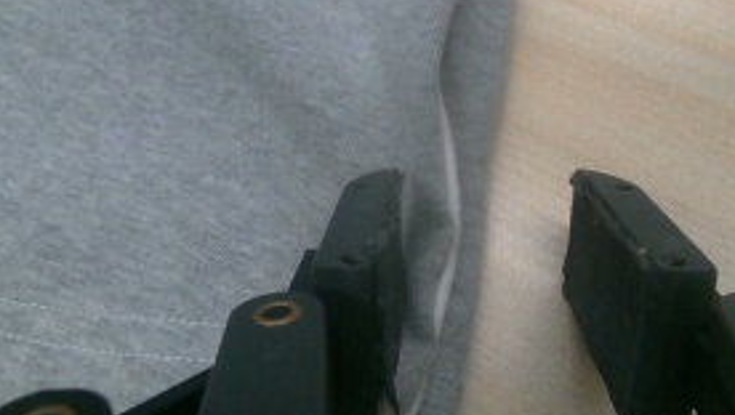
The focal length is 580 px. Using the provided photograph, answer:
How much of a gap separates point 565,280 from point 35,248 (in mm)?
108

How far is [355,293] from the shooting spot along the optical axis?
0.073m

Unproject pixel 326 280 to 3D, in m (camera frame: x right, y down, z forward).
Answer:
(-0.005, 0.009, 0.073)

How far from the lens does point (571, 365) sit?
108 millimetres

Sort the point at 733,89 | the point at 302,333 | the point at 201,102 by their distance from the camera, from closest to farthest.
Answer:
the point at 302,333 < the point at 733,89 < the point at 201,102

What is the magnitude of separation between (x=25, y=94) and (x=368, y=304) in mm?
128

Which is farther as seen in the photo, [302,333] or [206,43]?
[206,43]

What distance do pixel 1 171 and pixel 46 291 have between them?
0.129ft

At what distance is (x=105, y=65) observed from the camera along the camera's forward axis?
6.15 inches

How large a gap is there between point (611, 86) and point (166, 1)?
11.9cm

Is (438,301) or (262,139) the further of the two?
(262,139)

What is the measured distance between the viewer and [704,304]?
0.065m

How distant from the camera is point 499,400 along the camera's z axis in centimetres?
10.9

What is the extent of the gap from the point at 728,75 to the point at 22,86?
17.4cm

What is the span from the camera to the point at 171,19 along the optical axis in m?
0.158

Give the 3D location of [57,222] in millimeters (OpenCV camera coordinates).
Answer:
(-66, 3, 132)

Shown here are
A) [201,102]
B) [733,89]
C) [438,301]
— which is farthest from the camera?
[201,102]

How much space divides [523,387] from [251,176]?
0.071 m

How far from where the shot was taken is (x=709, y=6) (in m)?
0.127

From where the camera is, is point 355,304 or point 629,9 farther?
point 629,9

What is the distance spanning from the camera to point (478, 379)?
0.314 feet

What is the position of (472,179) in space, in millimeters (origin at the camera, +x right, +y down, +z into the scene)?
(20, -5, 109)

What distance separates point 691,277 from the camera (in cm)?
6.4
